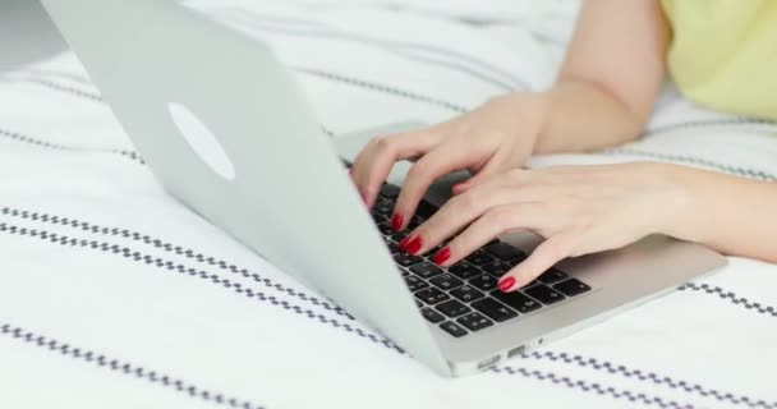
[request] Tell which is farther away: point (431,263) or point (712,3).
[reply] Point (712,3).
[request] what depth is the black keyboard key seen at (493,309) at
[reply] 86.8 cm.
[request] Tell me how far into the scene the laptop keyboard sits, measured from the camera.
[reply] 90.4 cm.
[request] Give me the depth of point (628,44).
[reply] 127.6 cm.
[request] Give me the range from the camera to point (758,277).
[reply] 94.0 cm.
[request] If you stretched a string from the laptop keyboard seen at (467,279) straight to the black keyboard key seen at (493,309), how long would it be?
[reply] 4.1 cm.
